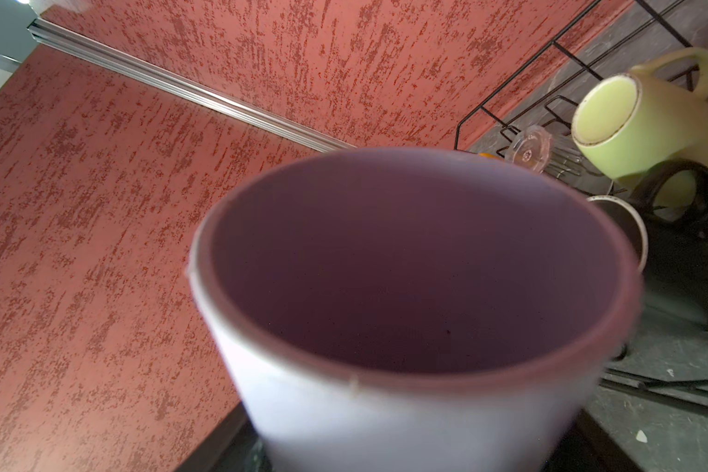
1. Using screen coordinates where y increases downward, is the dy needed to move a cursor from the yellow mug at (642, 121) to the black mug at (689, 273) negative or positive?
positive
2. A person stands in front of the camera, facing it. Which of their hands, right or left, is nearer to the yellow mug at (642, 121)?
left
3. Suppose the image is rotated 180 degrees. Which of the black mug at (689, 273) or the yellow mug at (642, 121) would end up nearer the bottom edge?
the yellow mug
